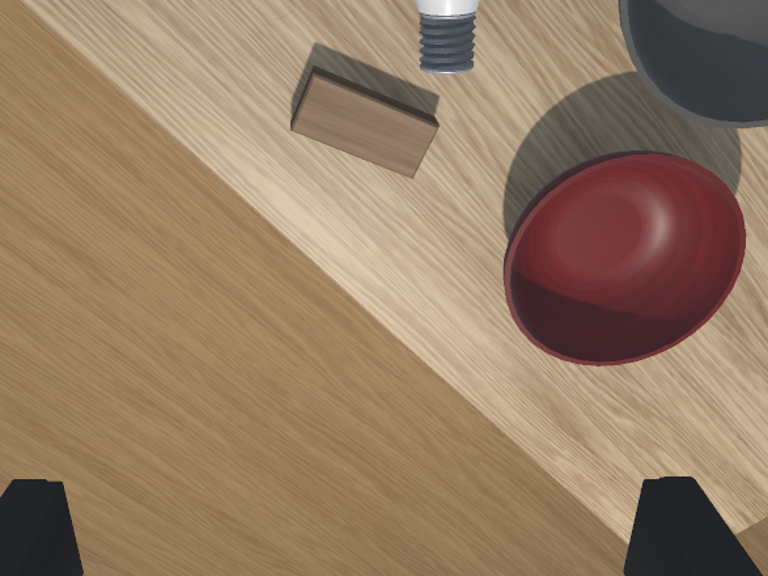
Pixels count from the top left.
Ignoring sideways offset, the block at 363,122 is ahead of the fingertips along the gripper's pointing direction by 272 mm.
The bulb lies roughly 260 mm from the fingertips.
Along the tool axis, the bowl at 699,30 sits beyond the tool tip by 291 mm.
